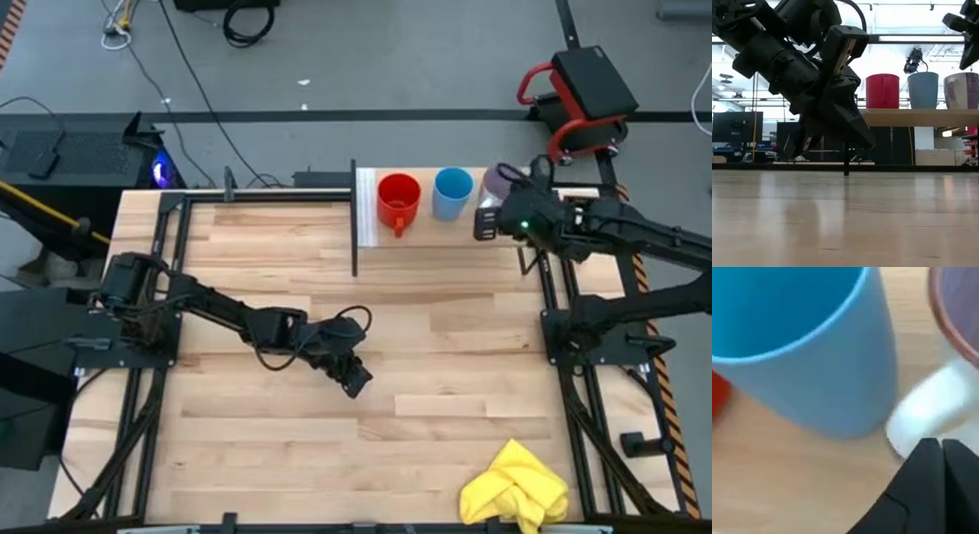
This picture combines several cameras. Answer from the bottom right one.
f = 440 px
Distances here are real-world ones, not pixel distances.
The distance from the point at x=804, y=384 to the point at x=828, y=346 is 1.9 cm.
The distance from the point at x=784, y=372 to the point at x=819, y=454 is 9.6 cm.
The distance from the point at x=861, y=451 to the point at x=815, y=498 is 3.2 cm.
The camera is separated from the point at x=828, y=346 by 14.8 cm.
Of the two, the point at x=861, y=451 and the point at x=784, y=372, the farther is the point at x=861, y=451.
Between the point at x=819, y=454 and the point at x=804, y=384, the one closer to the camera is the point at x=804, y=384.
